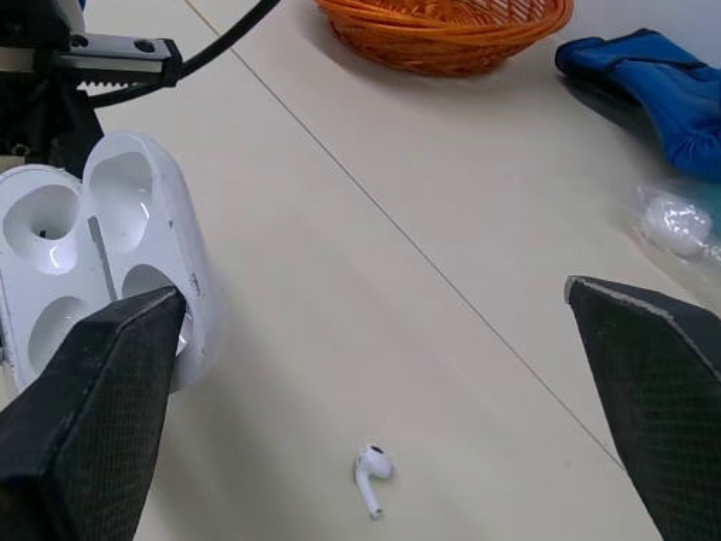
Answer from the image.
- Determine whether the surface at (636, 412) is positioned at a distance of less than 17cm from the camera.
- yes
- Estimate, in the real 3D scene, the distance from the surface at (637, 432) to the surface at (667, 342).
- 1.6cm
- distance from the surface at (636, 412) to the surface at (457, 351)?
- 24.6cm
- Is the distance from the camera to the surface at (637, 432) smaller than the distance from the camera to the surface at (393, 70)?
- yes
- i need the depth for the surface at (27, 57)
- 13.7cm
